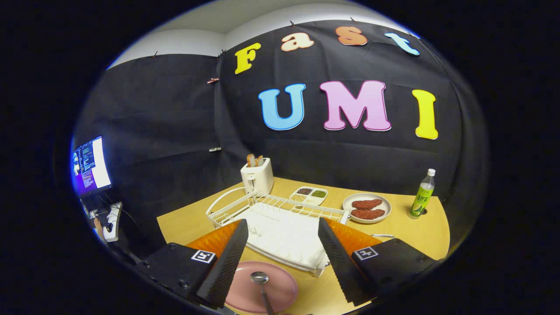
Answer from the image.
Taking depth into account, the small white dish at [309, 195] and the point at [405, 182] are 55.2 cm apart.
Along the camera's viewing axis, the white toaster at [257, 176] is 64.3 cm out.
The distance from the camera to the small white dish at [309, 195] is 64.5 cm.
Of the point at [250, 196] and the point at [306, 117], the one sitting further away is the point at [306, 117].
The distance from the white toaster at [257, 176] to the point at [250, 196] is 11.4 cm.
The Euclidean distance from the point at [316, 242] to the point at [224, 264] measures 37.1 cm.
